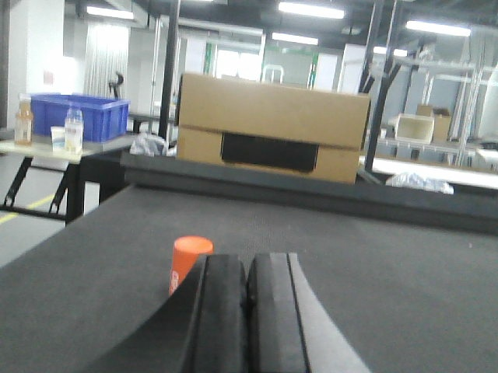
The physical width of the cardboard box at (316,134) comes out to 0.21 meters.
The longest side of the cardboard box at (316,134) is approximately 0.46 meters.
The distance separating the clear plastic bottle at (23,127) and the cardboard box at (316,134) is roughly 1.14 meters.
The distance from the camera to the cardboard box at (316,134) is 0.94 meters.
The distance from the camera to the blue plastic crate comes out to 1.61 meters.
